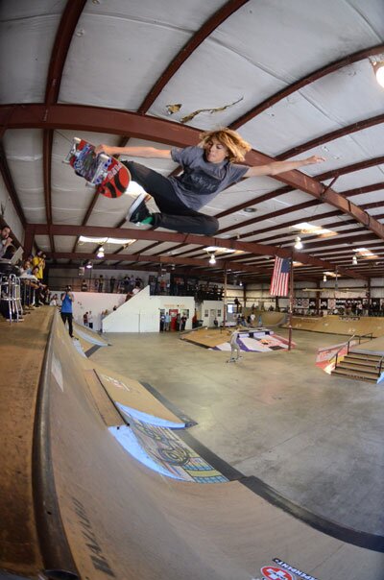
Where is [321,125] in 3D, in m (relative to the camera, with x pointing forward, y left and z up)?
(3.91, -1.90, 2.42)

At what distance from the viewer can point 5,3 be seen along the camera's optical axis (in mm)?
2367

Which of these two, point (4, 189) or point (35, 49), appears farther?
point (4, 189)

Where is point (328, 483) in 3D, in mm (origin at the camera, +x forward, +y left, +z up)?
(3055, -1574, -2226)

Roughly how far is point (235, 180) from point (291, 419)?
439cm

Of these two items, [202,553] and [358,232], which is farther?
[358,232]

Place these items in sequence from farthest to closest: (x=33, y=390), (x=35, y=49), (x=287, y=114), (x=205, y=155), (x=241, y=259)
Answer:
(x=241, y=259), (x=287, y=114), (x=35, y=49), (x=205, y=155), (x=33, y=390)

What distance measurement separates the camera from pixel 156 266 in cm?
2281

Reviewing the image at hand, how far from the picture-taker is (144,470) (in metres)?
2.26

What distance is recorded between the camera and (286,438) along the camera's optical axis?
4094 millimetres

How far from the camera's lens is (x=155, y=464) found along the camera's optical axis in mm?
2562

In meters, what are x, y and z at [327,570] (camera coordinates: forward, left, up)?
(1.83, -0.93, -1.93)

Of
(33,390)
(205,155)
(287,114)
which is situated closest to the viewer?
(33,390)

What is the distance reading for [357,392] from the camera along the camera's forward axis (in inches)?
261

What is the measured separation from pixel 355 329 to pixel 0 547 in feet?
67.6

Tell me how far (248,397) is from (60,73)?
6295 mm

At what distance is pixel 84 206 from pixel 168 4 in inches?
246

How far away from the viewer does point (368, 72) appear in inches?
117

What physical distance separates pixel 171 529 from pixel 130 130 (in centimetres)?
435

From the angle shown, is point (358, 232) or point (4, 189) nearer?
point (4, 189)

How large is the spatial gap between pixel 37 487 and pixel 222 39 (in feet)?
12.2

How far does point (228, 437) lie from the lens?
4.09m

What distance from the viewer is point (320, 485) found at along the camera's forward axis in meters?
3.02
